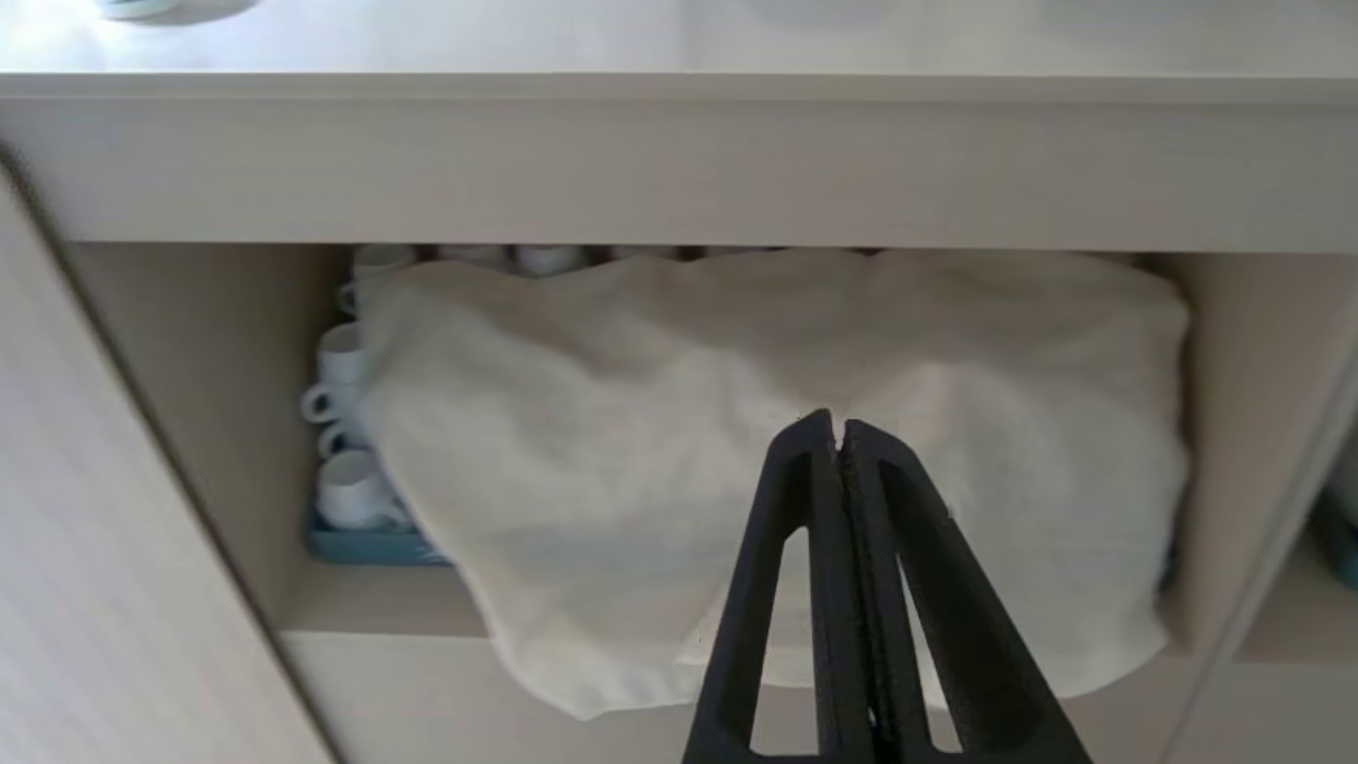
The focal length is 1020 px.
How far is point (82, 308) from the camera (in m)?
0.658
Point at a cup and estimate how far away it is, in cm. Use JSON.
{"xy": [354, 491], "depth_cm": 91.3}
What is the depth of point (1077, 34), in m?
0.565
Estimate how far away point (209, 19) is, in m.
0.611
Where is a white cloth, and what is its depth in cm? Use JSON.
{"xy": [582, 398], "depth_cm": 85.4}
